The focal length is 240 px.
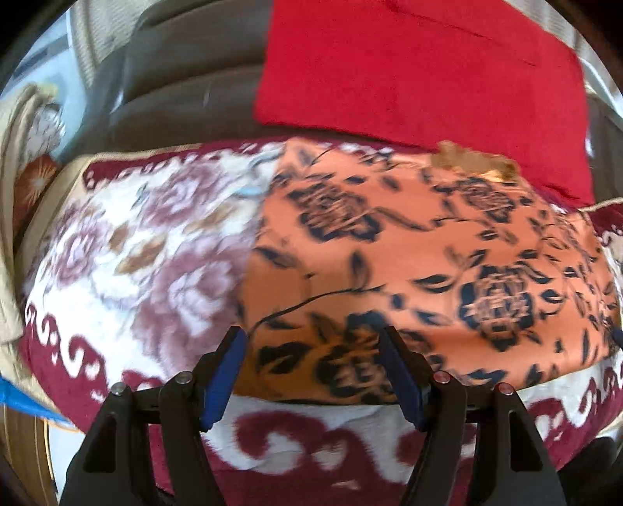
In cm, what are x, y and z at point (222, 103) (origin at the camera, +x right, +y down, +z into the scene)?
(-15.3, -28.4, 32.8)

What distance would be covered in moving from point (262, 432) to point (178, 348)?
3.15 inches

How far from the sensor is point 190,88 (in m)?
0.323

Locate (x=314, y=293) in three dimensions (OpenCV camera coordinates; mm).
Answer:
(2, 16, 139)

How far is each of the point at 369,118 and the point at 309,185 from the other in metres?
0.235

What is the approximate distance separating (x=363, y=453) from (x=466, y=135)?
467mm

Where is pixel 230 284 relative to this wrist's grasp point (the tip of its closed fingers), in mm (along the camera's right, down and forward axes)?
(-57, -22, 34)

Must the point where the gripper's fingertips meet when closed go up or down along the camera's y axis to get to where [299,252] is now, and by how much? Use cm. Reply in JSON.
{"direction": "up", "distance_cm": 4.3}

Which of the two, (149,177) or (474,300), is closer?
(474,300)

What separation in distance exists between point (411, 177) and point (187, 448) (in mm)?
258

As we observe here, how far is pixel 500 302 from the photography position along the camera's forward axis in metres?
0.126

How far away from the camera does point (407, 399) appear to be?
71 mm

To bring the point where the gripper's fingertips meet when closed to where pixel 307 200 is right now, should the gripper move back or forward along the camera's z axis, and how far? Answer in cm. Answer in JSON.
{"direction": "forward", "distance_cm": 5.4}

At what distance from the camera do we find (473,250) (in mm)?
154

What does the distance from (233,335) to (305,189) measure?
0.136 m

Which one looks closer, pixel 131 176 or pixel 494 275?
pixel 494 275

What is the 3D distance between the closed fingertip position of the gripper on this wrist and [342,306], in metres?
0.023

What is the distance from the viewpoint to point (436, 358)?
11.5 centimetres

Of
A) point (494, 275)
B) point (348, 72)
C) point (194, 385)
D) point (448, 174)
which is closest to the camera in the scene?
point (194, 385)

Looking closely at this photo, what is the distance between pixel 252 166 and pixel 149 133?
0.330 m

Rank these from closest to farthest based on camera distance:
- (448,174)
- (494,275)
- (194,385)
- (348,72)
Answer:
(194,385) → (494,275) → (448,174) → (348,72)

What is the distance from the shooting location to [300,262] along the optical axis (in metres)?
0.149

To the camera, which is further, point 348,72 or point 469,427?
point 348,72

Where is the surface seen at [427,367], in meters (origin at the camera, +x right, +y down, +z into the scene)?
(0.044, 0.038, 0.077)

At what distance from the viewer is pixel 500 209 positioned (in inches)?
7.10

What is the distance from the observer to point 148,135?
0.361 metres

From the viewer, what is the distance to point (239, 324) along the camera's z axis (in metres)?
0.121
